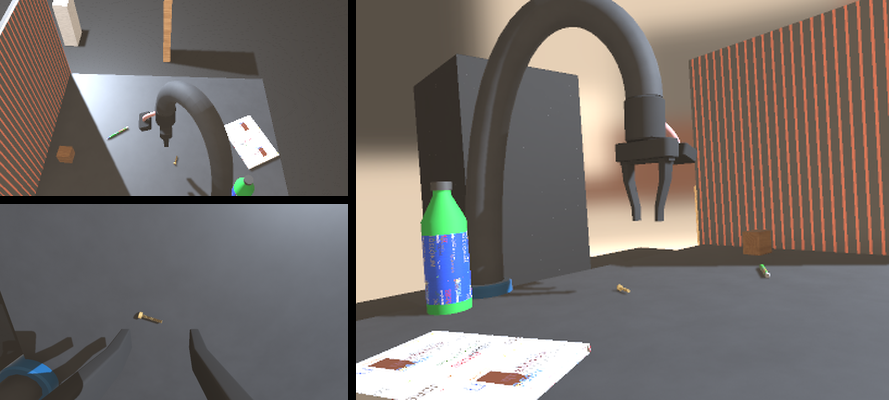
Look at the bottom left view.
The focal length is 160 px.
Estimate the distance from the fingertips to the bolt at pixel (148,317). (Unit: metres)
0.118 m

